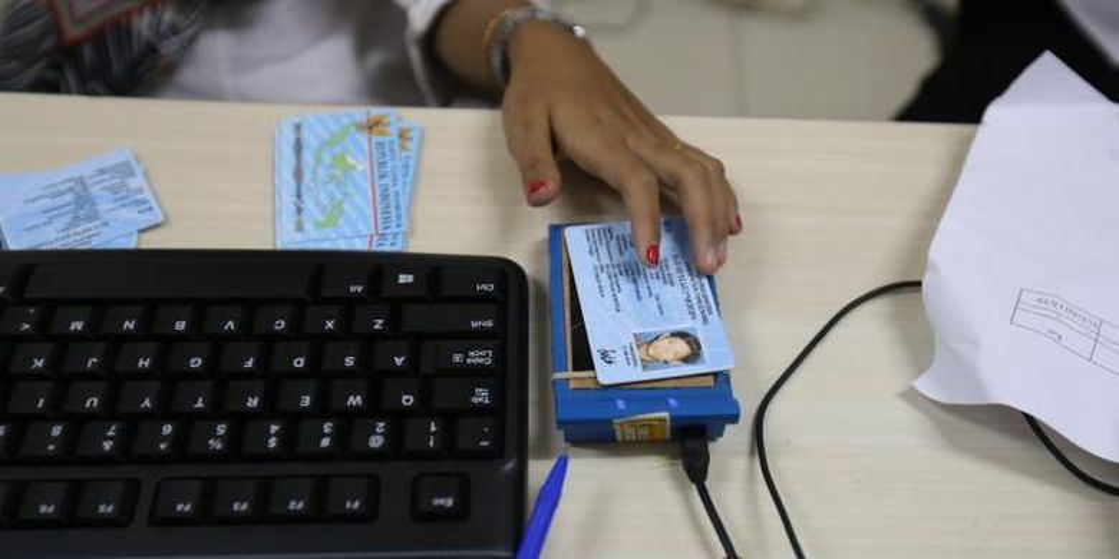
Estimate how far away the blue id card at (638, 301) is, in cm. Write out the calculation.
Opposite edges: (625, 221), (663, 379)
Physical size ~ 8.1 cm
Apparent size = sqrt((663 - 625)**2 + (379 - 221)**2) = 163 px
Focal length ~ 880 px
Distance = focal length * physical size / apparent size = 880 * 8.1 / 163 = 43.7 cm
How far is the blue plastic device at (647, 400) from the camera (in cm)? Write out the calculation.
Opposite edges: (577, 223), (577, 445)
Physical size ~ 10.1 cm
Apparent size = 445 - 223 = 222 px
Distance = focal length * physical size / apparent size = 880 * 10.1 / 222 = 40.0 cm
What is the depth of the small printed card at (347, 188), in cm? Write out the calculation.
Opposite edges: (273, 179), (416, 179)
Physical size ~ 8.4 cm
Apparent size = 416 - 273 = 143 px
Distance = focal length * physical size / apparent size = 880 * 8.4 / 143 = 51.7 cm
